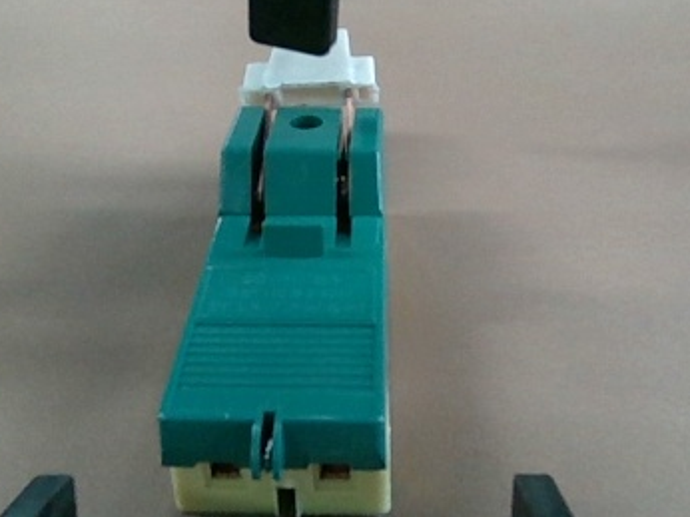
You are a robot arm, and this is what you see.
I'd like to know the width of the narrow green load switch.
=> Approximately 4.2 cm.
The narrow green load switch is how far from the camera?
=> Depth: 14.6 cm.
